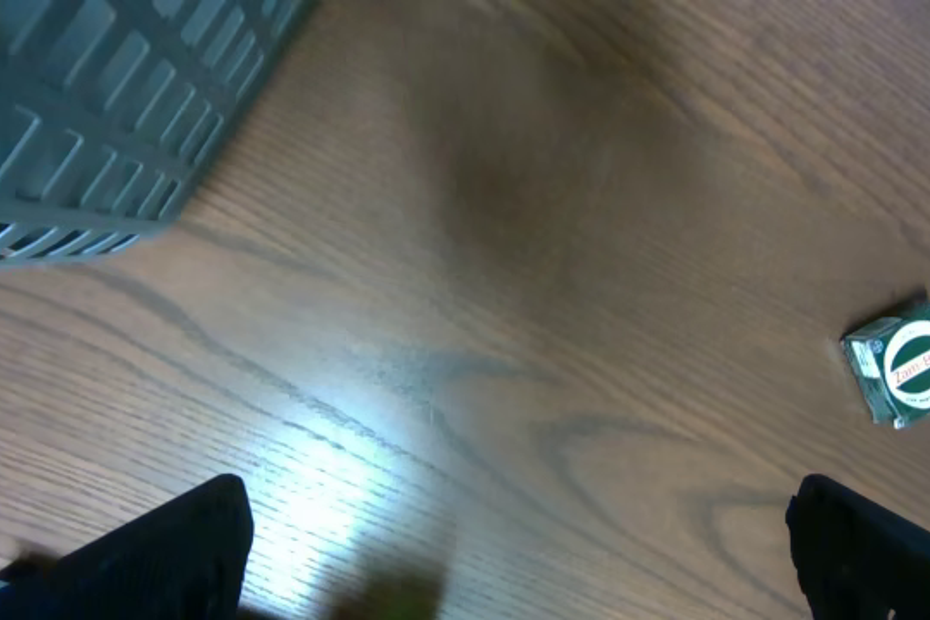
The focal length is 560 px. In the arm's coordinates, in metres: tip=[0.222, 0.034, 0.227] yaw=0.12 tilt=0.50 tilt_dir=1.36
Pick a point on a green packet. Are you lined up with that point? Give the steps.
Green packet: at (903, 352)
Going straight down, the gripper lands at: (442, 372)
Offset right in the image: about 0.286 m
Offset up in the image: about 0.015 m
Image right, in the arm's axes = (cos(yaw), sin(yaw)) = (cos(0.12), sin(0.12)) = (0.993, 0.120)
Image up, in the arm's axes = (-sin(yaw), cos(yaw)) = (-0.120, 0.993)
Move = offset right * image right + offset up * image up = 0.286 * (0.993, 0.120) + 0.015 * (-0.120, 0.993) = (0.282, 0.049) m
Target = tip + move = (0.222, 0.034) + (0.282, 0.049) = (0.504, 0.083) m
Distance to move = sqrt(0.282^2 + 0.049^2) = 0.286 m
Lined up (within 0.02 m)? 0.286 >= 0.02, so no
